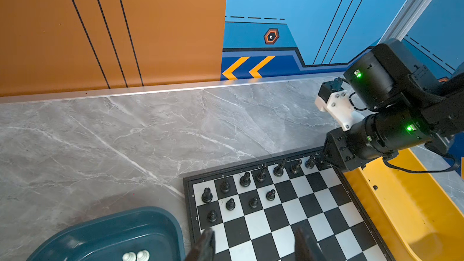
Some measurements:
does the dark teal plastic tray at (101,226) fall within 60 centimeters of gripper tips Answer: Yep
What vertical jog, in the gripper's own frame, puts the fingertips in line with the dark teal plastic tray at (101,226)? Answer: Down: 13.6 centimeters
